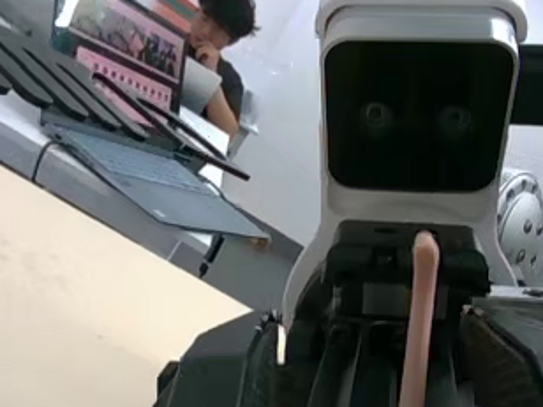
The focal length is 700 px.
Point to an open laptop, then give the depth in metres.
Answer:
(138, 34), 1.100 metres

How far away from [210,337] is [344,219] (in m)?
0.100

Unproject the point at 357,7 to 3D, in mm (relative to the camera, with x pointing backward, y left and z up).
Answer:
(-153, -18, 42)

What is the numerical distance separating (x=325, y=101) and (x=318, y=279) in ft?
0.140

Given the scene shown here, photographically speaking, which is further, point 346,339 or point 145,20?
point 145,20

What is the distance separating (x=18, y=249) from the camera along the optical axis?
506 mm

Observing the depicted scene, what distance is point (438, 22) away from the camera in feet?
0.486

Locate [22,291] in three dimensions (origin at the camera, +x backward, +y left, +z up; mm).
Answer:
(-452, 160, -57)

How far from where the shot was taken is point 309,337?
0.541 ft

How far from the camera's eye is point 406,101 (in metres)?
0.159

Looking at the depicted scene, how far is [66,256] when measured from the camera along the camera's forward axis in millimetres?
542

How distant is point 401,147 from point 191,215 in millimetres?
814

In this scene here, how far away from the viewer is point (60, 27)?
1.002 metres

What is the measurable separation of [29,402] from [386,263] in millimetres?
260

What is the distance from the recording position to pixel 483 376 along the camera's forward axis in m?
0.086

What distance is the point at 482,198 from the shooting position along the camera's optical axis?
0.565ft

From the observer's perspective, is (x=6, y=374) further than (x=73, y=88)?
Yes
